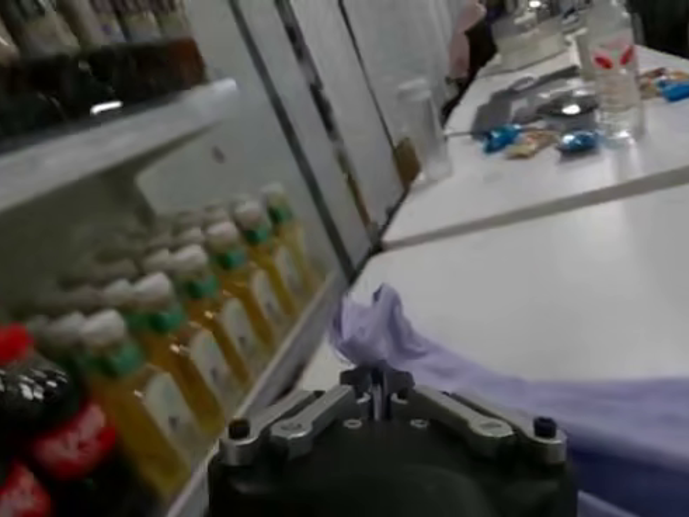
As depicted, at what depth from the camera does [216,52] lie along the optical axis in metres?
1.678

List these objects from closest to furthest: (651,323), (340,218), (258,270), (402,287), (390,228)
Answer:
(651,323)
(402,287)
(258,270)
(390,228)
(340,218)

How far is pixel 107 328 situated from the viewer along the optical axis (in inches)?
17.78

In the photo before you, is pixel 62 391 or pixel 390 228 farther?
pixel 390 228

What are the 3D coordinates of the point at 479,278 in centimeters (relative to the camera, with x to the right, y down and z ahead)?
(15.0, 2.3, 51.5)

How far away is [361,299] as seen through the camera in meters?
0.582

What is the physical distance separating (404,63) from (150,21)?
3517 millimetres

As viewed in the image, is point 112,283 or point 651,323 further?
point 112,283

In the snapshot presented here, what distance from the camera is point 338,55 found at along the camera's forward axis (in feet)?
8.727

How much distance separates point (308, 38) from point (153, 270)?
2076mm

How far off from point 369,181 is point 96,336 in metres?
2.346

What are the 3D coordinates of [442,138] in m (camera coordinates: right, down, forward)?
(0.193, -0.235, 0.912)

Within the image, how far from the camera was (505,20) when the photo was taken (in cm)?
194.6

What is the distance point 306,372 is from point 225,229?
25.6 centimetres

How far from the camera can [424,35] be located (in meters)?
4.601

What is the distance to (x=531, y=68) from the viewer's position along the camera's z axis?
1841 mm

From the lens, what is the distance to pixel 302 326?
0.715 meters

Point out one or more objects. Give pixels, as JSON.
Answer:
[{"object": "shirt", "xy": [630, 420]}]
